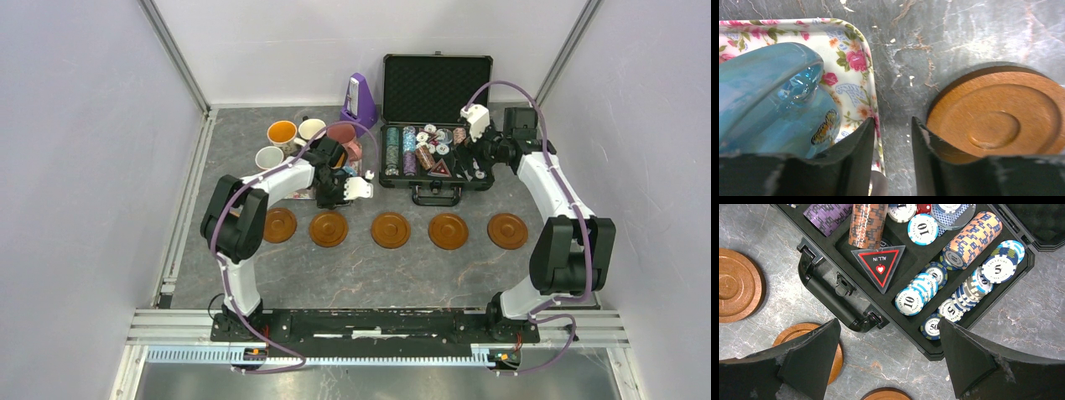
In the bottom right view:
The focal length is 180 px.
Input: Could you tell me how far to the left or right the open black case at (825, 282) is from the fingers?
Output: 100 mm to the left
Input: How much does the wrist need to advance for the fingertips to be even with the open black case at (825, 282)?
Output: roughly 114 mm
